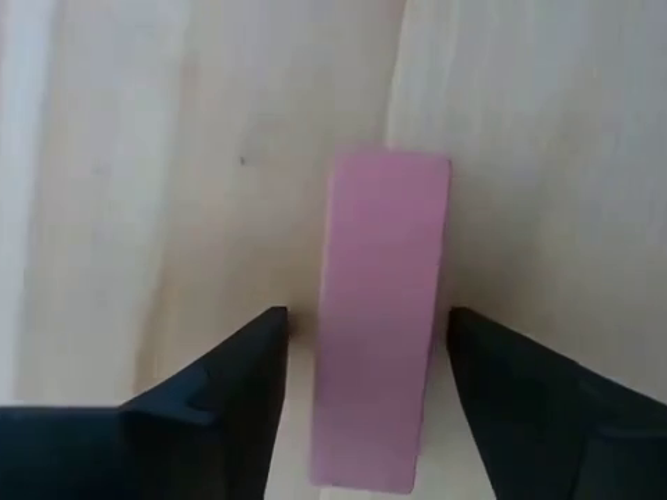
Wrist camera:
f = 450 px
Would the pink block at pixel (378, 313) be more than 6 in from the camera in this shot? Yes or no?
no
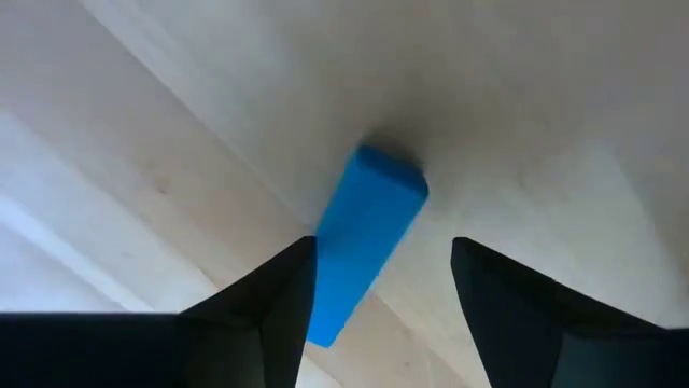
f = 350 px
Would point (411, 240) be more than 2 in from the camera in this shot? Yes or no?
yes
